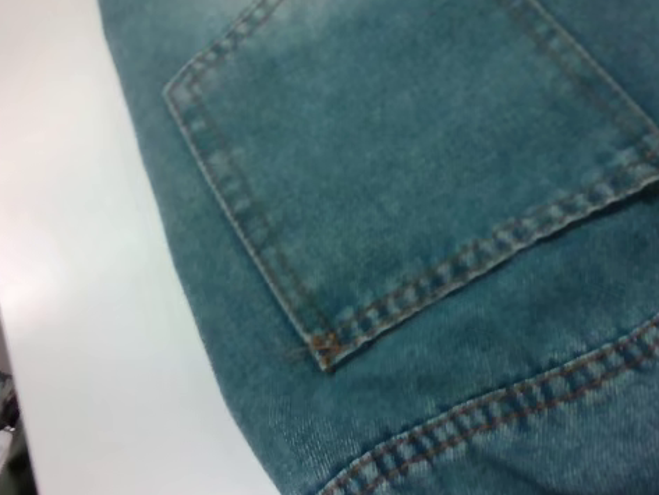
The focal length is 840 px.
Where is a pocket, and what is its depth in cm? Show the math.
Position in the image: (394, 124)
Edge pixels: (227, 216), (559, 26)
Apparent span = √((559 − 227)² + (216 − 26)²) = 383 px
Real span ≈ 12.2 cm
Depth = focal length × real span ÷ apparent span = 840 × 12.2 ÷ 383 = 26.8 cm
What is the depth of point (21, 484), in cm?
72.4
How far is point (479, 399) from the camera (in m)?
0.23
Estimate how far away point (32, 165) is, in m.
0.33
